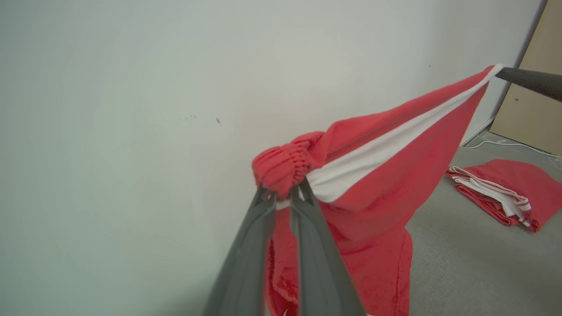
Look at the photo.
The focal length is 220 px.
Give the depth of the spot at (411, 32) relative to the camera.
Around 39.2 centimetres.
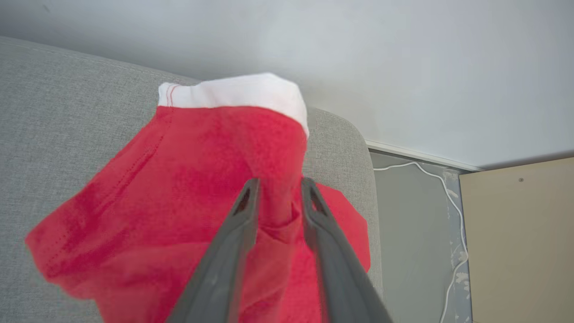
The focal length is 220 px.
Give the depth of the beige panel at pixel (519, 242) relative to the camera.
Around 63.0 centimetres.
